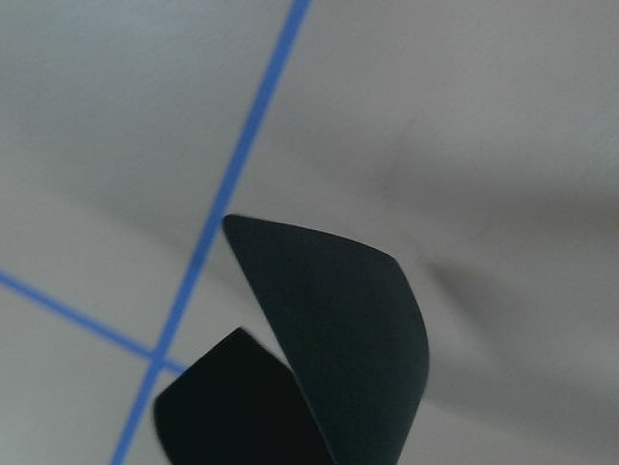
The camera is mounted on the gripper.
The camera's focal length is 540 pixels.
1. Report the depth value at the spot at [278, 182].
0.36m from the camera.
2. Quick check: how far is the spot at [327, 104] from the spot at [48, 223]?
Estimated: 0.23m.
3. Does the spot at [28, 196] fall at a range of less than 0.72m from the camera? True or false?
True
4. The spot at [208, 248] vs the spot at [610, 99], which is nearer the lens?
Pretty sure it's the spot at [610, 99].
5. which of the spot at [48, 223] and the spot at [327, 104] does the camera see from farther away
The spot at [48, 223] is the farther one.
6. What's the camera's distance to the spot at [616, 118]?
It's about 0.32m away.
